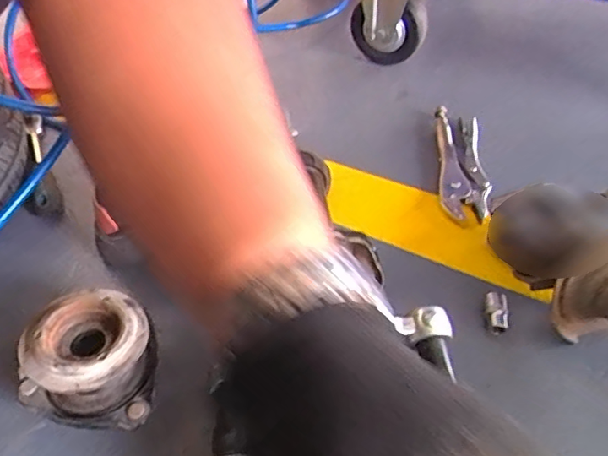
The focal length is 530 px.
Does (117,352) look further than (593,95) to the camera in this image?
No

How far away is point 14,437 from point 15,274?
0.685 feet

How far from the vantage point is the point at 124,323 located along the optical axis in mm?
457

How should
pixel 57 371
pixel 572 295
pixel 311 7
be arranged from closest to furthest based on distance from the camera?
pixel 57 371 → pixel 572 295 → pixel 311 7

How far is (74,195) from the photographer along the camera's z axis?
71.6 centimetres

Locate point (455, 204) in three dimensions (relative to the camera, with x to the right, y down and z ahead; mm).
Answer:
(183, -28, 644)

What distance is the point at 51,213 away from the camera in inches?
26.21

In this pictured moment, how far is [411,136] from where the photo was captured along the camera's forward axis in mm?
812

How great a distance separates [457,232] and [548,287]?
124 mm

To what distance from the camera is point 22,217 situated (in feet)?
2.17

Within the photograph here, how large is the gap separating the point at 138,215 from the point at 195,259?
4.0cm

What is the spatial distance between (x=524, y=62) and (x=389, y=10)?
272 millimetres

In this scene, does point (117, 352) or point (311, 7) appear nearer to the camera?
point (117, 352)

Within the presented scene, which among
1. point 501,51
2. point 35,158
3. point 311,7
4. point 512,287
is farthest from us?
point 311,7

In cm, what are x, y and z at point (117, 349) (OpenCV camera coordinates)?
(-15.4, 10.0, 44.0)

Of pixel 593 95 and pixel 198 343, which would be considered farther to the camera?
pixel 593 95

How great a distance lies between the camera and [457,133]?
75.5 centimetres

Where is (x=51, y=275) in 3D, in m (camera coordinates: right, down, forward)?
(-0.290, 0.055, 0.612)

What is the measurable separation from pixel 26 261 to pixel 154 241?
1.658 ft

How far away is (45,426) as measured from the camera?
47.6 cm

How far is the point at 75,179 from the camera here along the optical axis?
0.71m

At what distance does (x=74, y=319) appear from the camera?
0.47 meters

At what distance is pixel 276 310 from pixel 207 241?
35mm
